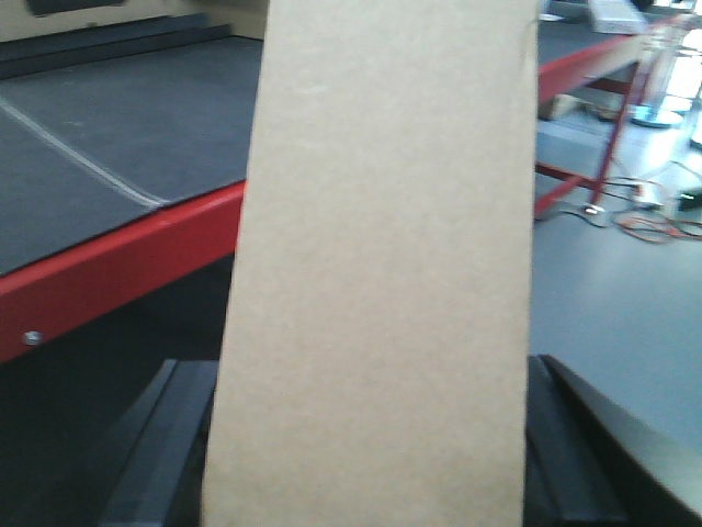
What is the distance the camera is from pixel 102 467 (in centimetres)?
7.5

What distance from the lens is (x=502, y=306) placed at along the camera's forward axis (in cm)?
8.4

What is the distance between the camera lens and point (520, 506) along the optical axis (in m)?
0.078

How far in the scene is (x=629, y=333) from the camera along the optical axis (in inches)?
67.66

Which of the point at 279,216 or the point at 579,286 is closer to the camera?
the point at 279,216

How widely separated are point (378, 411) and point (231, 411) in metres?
0.023

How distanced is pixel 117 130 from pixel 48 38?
22.2 cm

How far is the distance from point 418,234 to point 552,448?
1.52 inches

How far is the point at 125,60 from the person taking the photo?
3.375ft

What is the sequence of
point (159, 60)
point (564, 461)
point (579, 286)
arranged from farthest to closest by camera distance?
point (579, 286) > point (159, 60) > point (564, 461)

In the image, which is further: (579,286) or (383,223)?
(579,286)

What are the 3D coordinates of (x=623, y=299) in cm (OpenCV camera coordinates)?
(94.8, 19.0, 187.3)

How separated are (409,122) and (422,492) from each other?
0.057 meters

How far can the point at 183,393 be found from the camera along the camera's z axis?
3.64 inches

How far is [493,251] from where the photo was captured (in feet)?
0.282

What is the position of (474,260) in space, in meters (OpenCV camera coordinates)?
(0.020, 0.003, 0.086)

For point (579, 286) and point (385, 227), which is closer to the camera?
point (385, 227)

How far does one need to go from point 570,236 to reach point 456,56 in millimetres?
2368

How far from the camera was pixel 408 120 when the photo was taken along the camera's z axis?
9.0 centimetres

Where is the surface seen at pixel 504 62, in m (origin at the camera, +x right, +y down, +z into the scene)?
(0.026, -0.031, 0.091)

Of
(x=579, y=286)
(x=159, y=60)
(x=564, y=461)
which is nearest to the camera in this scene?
(x=564, y=461)

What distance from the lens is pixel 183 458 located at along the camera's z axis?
3.06 inches
